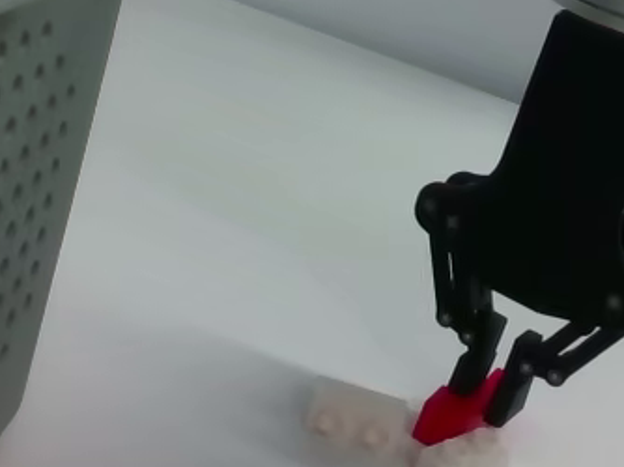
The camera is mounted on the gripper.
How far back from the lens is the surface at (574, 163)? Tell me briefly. Estimated at 31.8cm.
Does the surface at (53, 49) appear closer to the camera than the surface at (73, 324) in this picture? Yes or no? yes
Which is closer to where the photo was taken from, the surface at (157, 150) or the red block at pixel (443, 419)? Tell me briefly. The red block at pixel (443, 419), I think.
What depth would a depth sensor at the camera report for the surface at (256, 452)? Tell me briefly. About 36.9cm from the camera.
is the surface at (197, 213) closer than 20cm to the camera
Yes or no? no
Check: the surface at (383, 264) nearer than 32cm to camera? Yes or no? no
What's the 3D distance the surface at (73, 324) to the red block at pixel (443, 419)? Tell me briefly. approx 13.4cm
